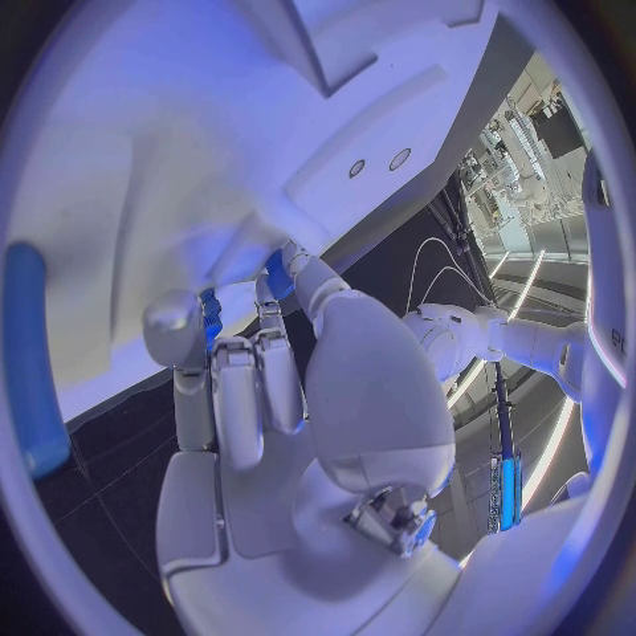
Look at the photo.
**Question:** How much more depth does the point at column 285, row 219 have than the board located at column 200, row 174? Use meters.
**Answer:** About 0.061 m

**Question:** How much more depth does the point at column 294, row 229 have than the point at column 240, row 237? Use meters.
**Answer:** About 0.032 m

**Question:** How much more depth does the point at column 465, row 396 have than the point at column 211, row 217? Use meters.
**Answer:** About 2.260 m

**Question:** How much more depth does the point at column 164, row 415 have than the point at column 329, row 182? Use meters.
**Answer:** About 0.427 m

